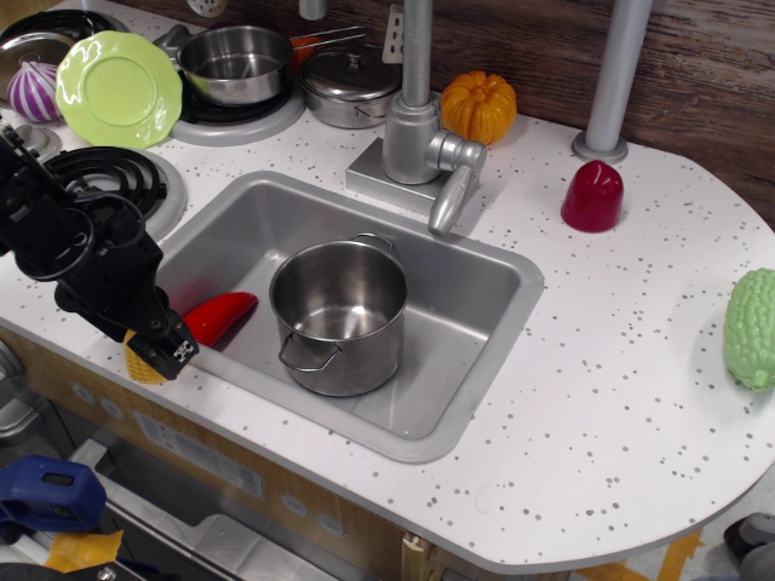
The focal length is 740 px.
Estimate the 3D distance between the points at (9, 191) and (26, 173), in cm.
1.1
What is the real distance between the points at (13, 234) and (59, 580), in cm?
15.1
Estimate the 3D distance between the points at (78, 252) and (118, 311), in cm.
4.6
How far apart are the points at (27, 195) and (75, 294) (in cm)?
7.0
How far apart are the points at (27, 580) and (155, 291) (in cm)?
16.1
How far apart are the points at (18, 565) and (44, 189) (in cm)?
16.4
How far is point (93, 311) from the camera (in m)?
0.38
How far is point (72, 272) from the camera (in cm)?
34.6
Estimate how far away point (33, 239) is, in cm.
33.2
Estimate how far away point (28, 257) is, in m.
0.34
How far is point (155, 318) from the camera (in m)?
0.37
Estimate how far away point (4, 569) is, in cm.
26.0
